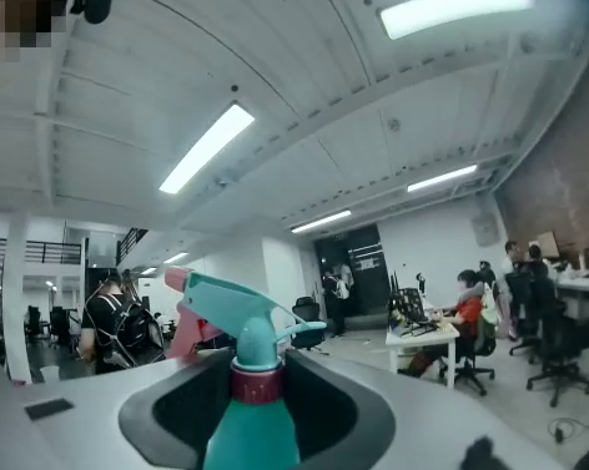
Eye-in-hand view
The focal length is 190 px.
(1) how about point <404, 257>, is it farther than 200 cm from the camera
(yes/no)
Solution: Yes
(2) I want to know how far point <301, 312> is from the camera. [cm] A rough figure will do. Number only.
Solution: 336
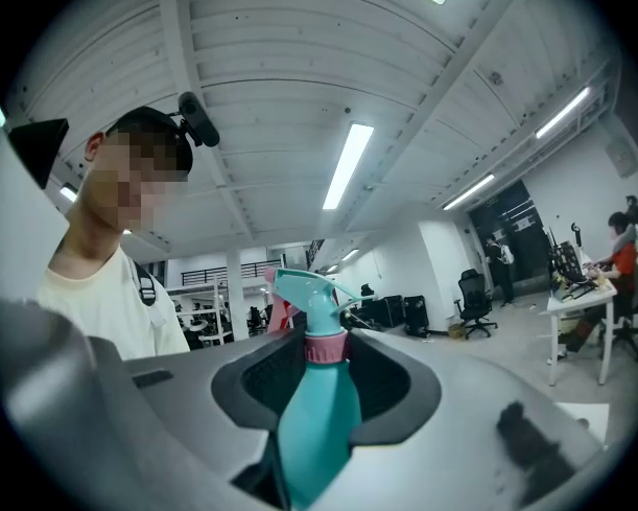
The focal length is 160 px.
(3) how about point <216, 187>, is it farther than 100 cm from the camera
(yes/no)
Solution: Yes
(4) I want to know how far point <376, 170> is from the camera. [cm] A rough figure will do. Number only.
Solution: 205
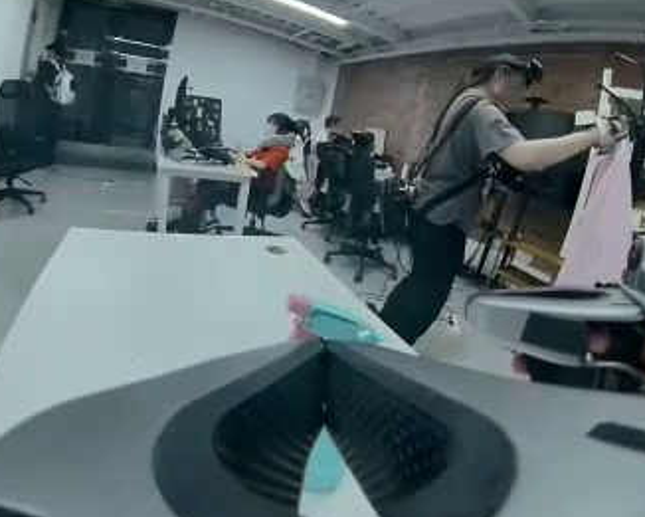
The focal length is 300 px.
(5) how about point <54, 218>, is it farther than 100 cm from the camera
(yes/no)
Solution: Yes
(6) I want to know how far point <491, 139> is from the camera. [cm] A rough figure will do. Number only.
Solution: 95
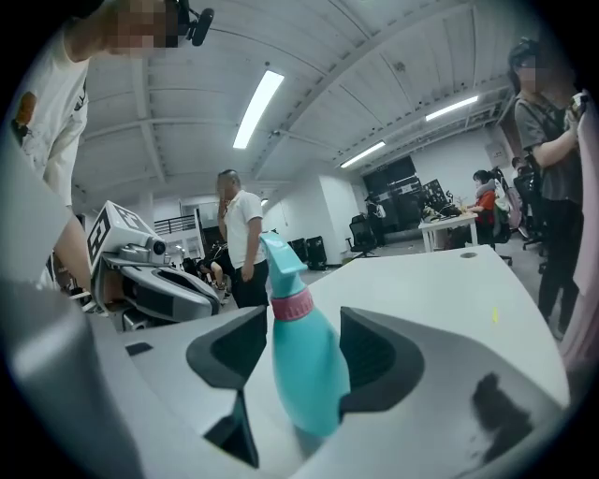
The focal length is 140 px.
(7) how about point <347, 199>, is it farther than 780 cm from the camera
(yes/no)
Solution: No
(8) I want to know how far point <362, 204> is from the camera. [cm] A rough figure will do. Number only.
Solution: 437
